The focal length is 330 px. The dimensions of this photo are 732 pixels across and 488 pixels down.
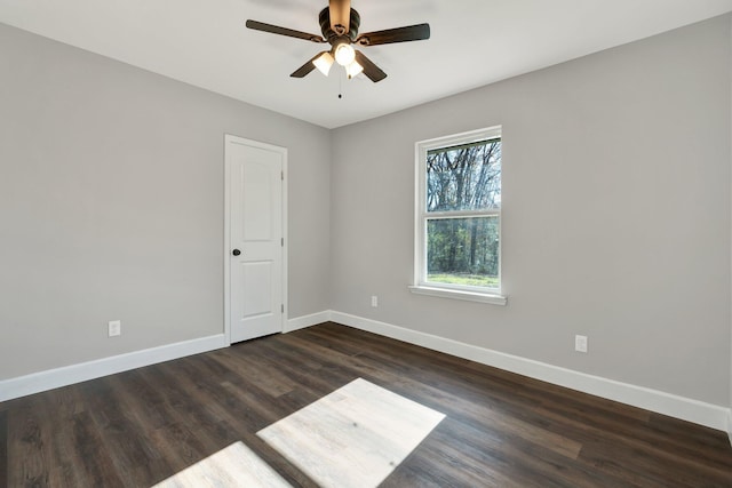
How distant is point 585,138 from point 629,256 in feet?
3.07

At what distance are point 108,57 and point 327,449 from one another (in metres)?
3.39

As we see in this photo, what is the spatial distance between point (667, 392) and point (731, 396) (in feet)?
0.98

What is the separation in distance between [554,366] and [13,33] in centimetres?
472

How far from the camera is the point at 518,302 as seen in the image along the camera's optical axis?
112 inches

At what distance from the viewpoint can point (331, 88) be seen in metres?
3.16

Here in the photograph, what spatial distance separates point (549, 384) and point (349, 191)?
117 inches

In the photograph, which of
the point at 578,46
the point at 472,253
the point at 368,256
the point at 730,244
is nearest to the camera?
the point at 730,244

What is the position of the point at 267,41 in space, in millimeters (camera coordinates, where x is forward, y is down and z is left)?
(2418, -1496, 731)

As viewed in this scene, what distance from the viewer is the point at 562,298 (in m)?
2.63

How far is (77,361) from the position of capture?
102 inches

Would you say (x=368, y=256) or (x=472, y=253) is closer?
(x=472, y=253)

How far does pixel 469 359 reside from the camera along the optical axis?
313 centimetres

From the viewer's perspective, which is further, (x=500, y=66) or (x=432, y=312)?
(x=432, y=312)

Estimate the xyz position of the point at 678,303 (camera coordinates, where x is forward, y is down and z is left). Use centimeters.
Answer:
(218, 40, -208)

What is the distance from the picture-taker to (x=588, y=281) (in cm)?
251

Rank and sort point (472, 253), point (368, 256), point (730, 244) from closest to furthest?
point (730, 244) → point (472, 253) → point (368, 256)

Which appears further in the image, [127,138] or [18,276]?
[127,138]

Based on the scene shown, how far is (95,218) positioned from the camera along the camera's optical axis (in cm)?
264

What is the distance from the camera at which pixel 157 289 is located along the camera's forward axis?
117 inches

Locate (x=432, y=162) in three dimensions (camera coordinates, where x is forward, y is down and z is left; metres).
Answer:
(3.54, -0.88, -0.72)

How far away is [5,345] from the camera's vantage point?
2.30 metres

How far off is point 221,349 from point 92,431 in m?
1.40
